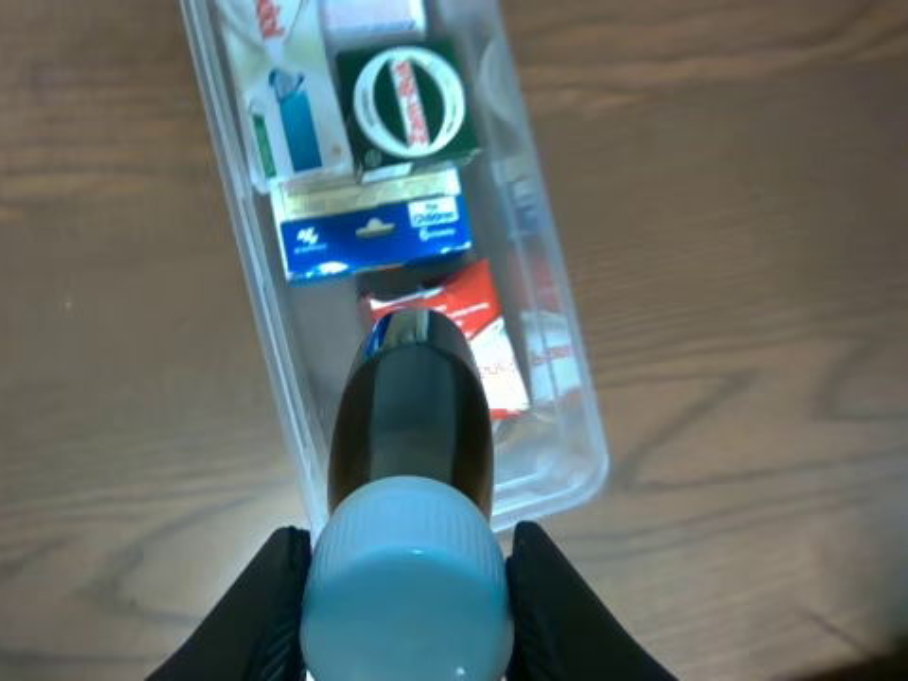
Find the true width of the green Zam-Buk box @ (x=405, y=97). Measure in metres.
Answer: ~0.061 metres
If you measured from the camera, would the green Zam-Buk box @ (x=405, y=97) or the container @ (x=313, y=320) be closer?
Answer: the green Zam-Buk box
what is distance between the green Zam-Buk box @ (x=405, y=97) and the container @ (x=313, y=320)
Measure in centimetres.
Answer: ~13.1 centimetres
